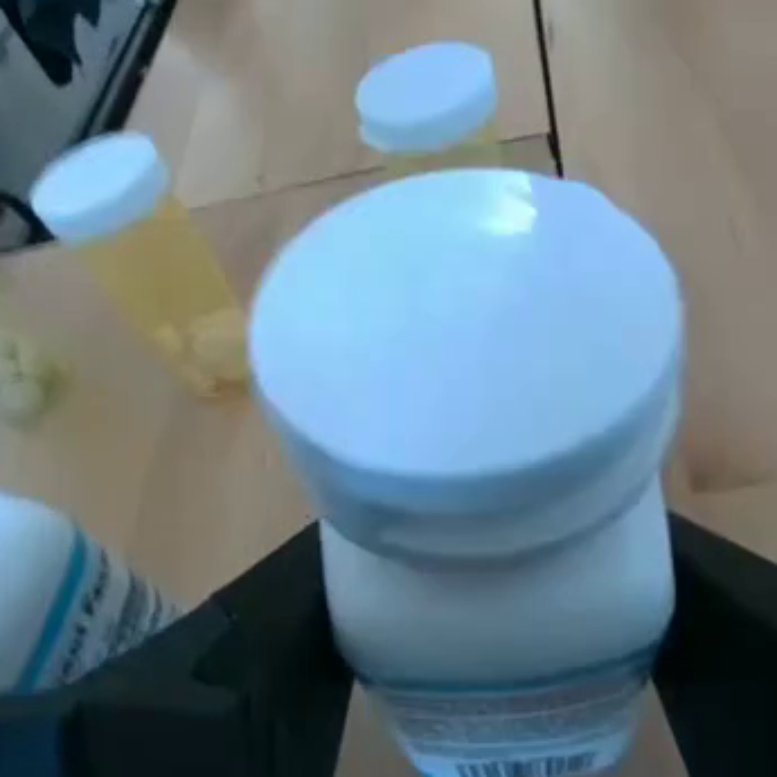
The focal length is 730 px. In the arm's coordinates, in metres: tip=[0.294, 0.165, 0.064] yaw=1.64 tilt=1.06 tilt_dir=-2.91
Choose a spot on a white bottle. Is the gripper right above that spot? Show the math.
White bottle: pixel (476, 460)
Where the gripper would land: (510, 520)
Error right in the picture: about 0.006 m (measured in the arm's xy plane; from this camera angle, the point appears left of the landing spot)
Error up in the picture: about -0.023 m (measured in the arm's xy plane; from this camera angle, the point appears above the landing spot)
Picture right, in the arm's axes = (cos(yaw), sin(yaw)) = (cos(1.64), sin(1.64)) = (-0.069, 0.998)
Picture up, in the arm's axes = (-sin(yaw), cos(yaw)) = (-0.998, -0.069)
Move = error right * picture right + error up * picture up = 0.006 * (-0.069, 0.998) + (-0.023) * (-0.998, -0.069) = (0.023, 0.008) m
Target = tip + move = (0.294, 0.165) + (0.023, 0.008) = (0.317, 0.173) m
Distance to move = sqrt(0.023^2 + 0.008^2) = 0.024 m
Lined up (within 0.02 m)? 0.024 >= 0.02, so no
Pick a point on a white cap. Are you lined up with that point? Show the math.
White cap: pixel (424, 100)
Where the gripper would land: (510, 520)
Error right in the picture: about -0.005 m
Error up in the picture: about 0.071 m
Picture right, in the arm's axes = (cos(yaw), sin(yaw)) = (cos(1.64), sin(1.64)) = (-0.069, 0.998)
Picture up, in the arm's axes = (-sin(yaw), cos(yaw)) = (-0.998, -0.069)
Move = error right * picture right + error up * picture up = -0.005 * (-0.069, 0.998) + 0.071 * (-0.998, -0.069) = (-0.071, -0.010) m
Target = tip + move = (0.294, 0.165) + (-0.071, -0.010) = (0.223, 0.155) m
Distance to move = sqrt((-0.071)^2 + (-0.010)^2) = 0.072 m
Lined up (within 0.02 m)? 0.072 >= 0.02, so no
